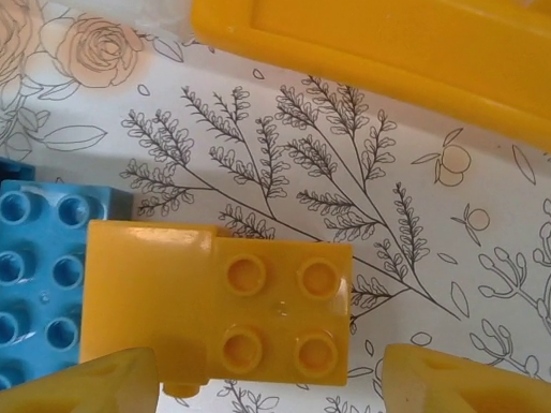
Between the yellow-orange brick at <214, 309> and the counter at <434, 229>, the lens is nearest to the yellow-orange brick.
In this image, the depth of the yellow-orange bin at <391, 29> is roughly 3.8in.
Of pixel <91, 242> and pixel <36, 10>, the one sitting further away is pixel <36, 10>.
